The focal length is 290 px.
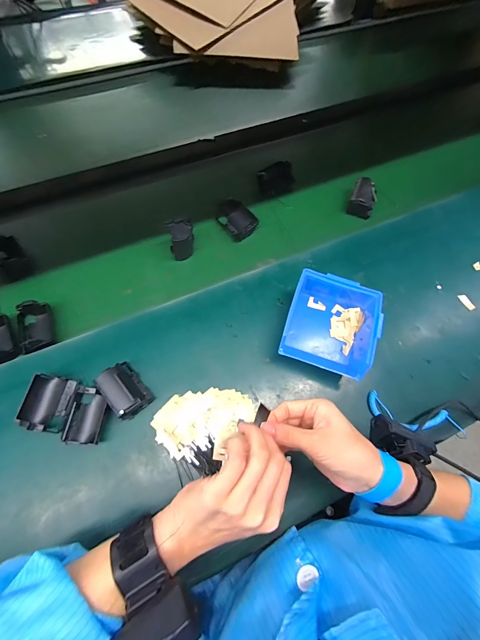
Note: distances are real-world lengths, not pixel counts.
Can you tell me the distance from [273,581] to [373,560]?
0.090 meters

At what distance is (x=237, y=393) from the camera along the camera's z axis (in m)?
0.425

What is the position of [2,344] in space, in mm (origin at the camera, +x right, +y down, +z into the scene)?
(-353, 36, 438)

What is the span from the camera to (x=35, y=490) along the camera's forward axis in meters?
0.375

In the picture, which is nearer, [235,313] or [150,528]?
[150,528]

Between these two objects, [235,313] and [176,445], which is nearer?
[176,445]

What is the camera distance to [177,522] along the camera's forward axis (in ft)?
0.793

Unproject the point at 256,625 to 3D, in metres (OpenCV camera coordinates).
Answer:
(0.014, 0.245, 0.237)

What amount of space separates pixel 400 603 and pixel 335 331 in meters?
0.317

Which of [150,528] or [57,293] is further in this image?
[57,293]

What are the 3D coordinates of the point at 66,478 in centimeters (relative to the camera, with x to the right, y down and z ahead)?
(-22.6, 20.7, 38.3)

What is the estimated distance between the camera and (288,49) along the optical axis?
2.325ft

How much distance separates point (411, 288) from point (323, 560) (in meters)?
0.425

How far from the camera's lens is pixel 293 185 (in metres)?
0.612

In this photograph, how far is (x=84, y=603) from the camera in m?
0.209

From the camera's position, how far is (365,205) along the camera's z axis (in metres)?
0.553

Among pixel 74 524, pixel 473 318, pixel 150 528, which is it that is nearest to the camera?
pixel 150 528

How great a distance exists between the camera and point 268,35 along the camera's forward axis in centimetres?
73.0

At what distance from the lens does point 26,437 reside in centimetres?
39.5

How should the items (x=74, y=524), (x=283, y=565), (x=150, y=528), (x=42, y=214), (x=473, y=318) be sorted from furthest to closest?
(x=42, y=214) → (x=473, y=318) → (x=74, y=524) → (x=283, y=565) → (x=150, y=528)

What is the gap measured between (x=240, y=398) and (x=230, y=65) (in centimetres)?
83.3

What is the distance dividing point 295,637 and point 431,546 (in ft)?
0.433

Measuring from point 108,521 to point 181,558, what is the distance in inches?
7.22
